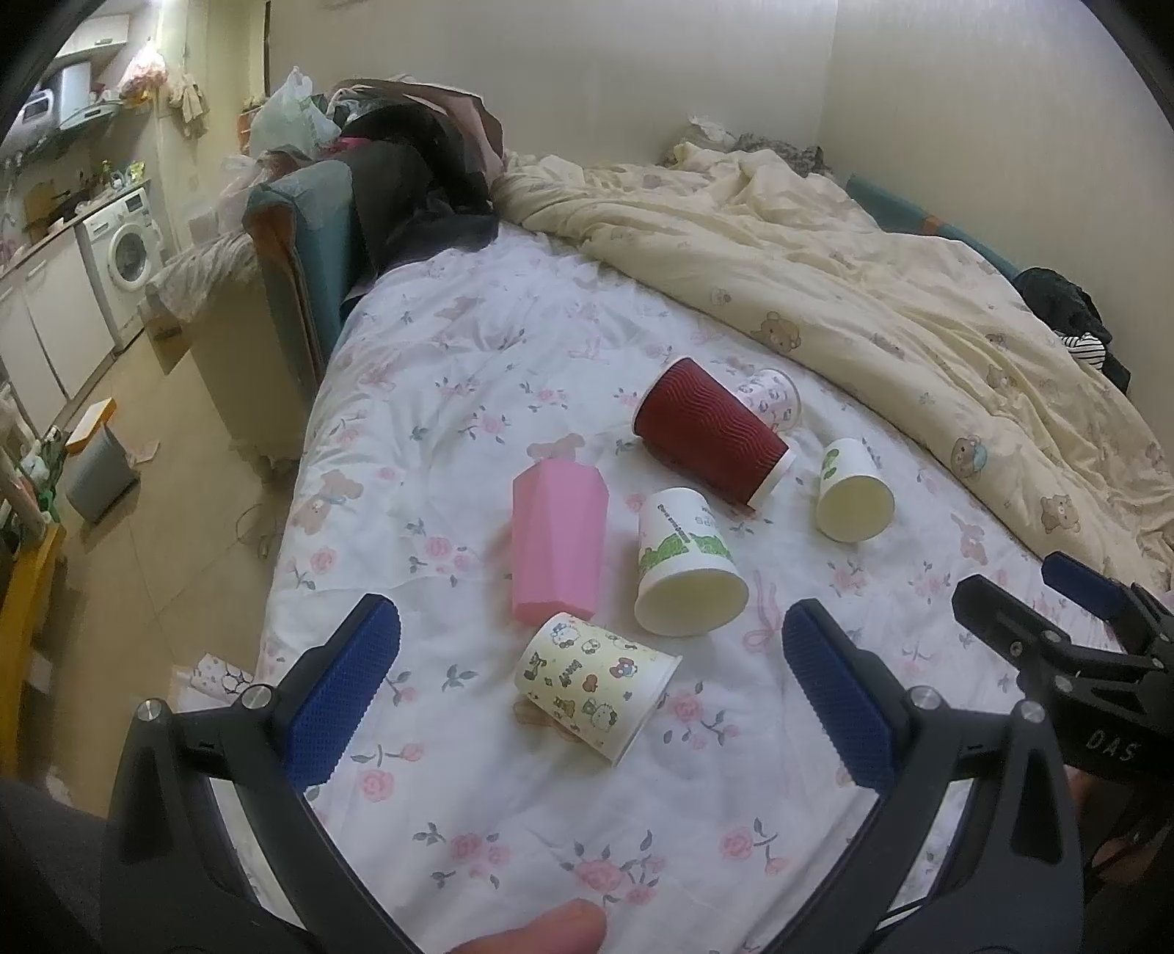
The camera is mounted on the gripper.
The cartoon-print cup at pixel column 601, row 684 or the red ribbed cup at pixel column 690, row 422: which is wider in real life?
red ribbed cup
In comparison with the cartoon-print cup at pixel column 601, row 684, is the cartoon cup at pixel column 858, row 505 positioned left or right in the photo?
right
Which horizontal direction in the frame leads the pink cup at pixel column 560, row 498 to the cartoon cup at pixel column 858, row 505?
right
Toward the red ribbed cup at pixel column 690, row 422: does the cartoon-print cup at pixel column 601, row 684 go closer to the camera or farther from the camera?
farther
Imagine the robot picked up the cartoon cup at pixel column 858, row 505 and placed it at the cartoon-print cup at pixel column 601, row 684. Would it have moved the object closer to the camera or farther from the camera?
closer
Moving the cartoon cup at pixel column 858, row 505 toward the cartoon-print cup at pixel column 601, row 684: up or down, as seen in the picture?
down
